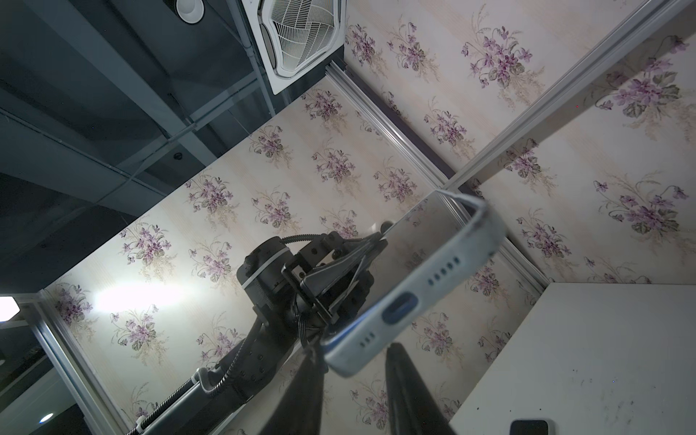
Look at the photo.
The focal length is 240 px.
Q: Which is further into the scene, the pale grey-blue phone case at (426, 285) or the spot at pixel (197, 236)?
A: The spot at pixel (197, 236) is the farther one.
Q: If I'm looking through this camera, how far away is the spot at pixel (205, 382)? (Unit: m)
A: Estimated at 0.286 m.
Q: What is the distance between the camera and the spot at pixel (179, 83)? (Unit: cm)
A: The camera is 237.2 cm from the spot at pixel (179, 83).
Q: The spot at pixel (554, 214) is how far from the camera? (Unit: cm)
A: 59.9 cm.
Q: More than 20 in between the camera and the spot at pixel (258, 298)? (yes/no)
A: No.
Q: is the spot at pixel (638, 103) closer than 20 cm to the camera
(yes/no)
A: No.
